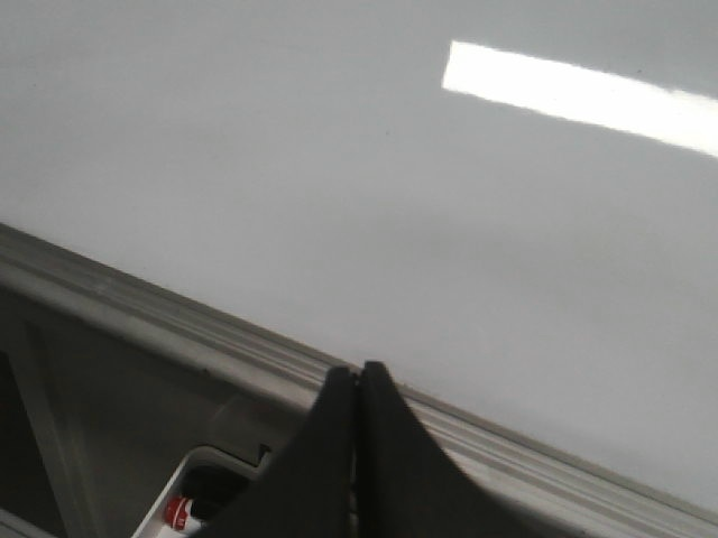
Question: What's the spatial distance between the point at (689, 138) and the rail at pixel (136, 308)? I need it in cm. Number only.
Answer: 17.8

Question: camera to the point at (672, 330) distance pls
I need it in cm. Number only.
Answer: 16.0

Question: Measure the straight-line distance from the point at (672, 330) to the point at (681, 45). I need it in cm. Number only.
Answer: 8.6

Question: From the point at (113, 158), how far is the point at (261, 224)? I need it in cm. Number only.
Answer: 5.9

Question: Report the point-to-point distance between the point at (163, 229) and the point at (381, 456). I need it in cm. Number only.
Answer: 13.2

Question: Is the rail at pixel (136, 308) out past 8 centimeters from the camera?
Answer: yes

